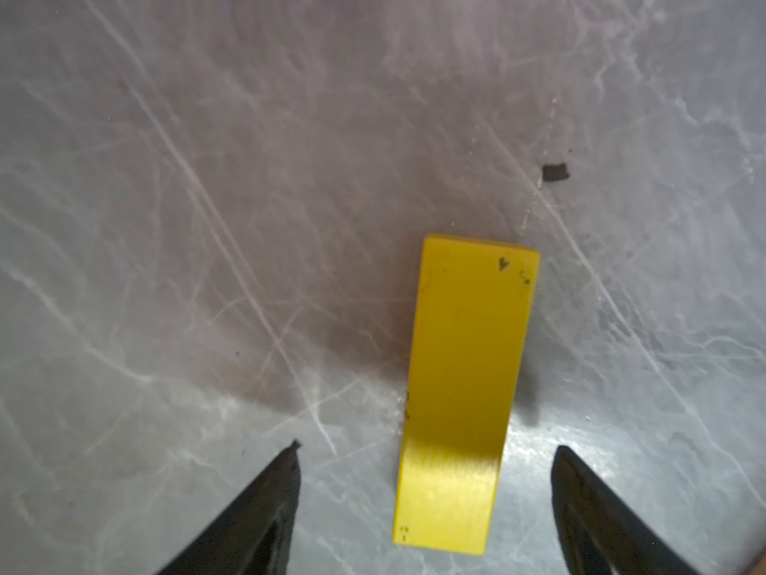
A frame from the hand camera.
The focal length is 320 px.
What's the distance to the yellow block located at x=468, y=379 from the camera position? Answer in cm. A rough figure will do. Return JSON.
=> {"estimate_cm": 9}
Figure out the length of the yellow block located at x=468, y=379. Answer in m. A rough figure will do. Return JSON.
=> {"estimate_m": 0.09}
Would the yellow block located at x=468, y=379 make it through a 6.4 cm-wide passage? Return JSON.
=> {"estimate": true}
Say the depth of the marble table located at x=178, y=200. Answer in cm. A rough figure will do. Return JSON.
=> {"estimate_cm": 9}
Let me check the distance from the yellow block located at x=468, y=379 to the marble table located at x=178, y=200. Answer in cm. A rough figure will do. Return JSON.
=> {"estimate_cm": 10}
